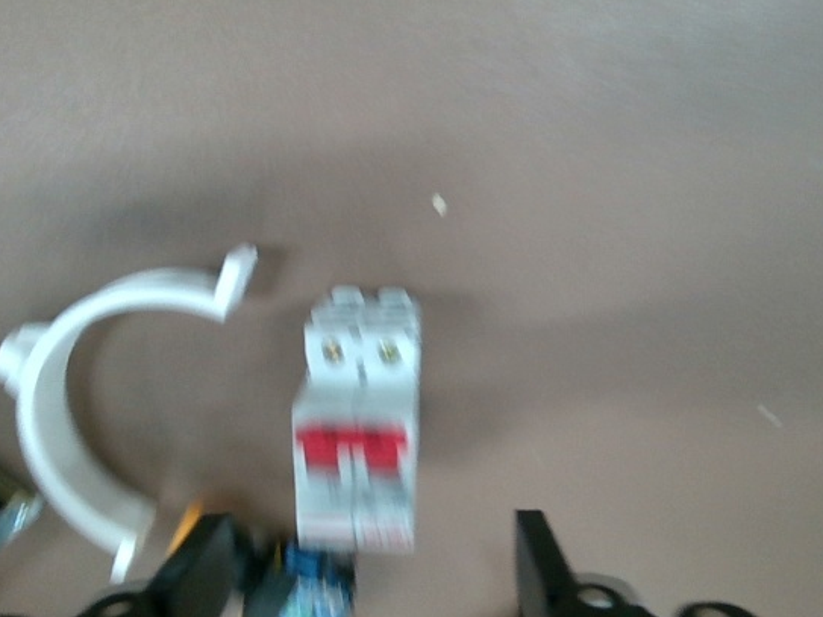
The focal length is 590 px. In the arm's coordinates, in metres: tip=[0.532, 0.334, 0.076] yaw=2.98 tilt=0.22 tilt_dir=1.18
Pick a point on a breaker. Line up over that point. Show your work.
Breaker: pixel (355, 407)
Going straight down, the gripper lands at: (377, 500)
Gap right in the image ~ -0.005 m
Gap up in the image ~ 0.027 m
Image right, in the arm's axes = (cos(yaw), sin(yaw)) = (cos(2.98), sin(2.98)) = (-0.987, 0.161)
Image up, in the arm's axes = (-sin(yaw), cos(yaw)) = (-0.161, -0.987)
Move = gap right * image right + gap up * image up = -0.005 * (-0.987, 0.161) + 0.027 * (-0.161, -0.987) = (0.001, -0.027) m
Target = tip + move = (0.532, 0.334) + (0.001, -0.027) = (0.533, 0.307) m
Length of the move = sqrt(0.001**2 + (-0.027)**2) = 0.027 m
Lined up to begin with (within 0.02 m)? 0.027 >= 0.02, so no
